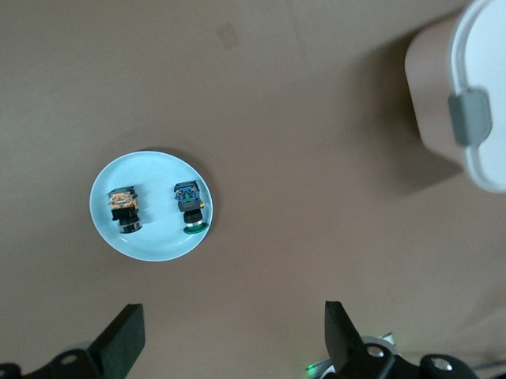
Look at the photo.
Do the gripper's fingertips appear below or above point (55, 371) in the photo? above
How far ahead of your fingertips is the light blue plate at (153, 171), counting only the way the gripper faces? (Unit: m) 0.313
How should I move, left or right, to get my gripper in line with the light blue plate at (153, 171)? left
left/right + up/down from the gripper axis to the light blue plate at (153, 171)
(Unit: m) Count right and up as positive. (-0.147, 0.068)
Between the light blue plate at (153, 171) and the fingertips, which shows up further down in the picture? the fingertips
